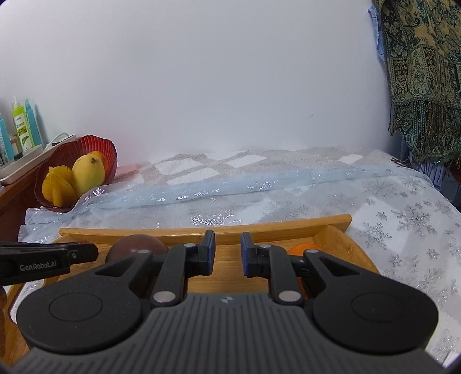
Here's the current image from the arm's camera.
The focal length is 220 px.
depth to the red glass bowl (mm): 426
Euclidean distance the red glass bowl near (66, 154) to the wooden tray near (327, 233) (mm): 570
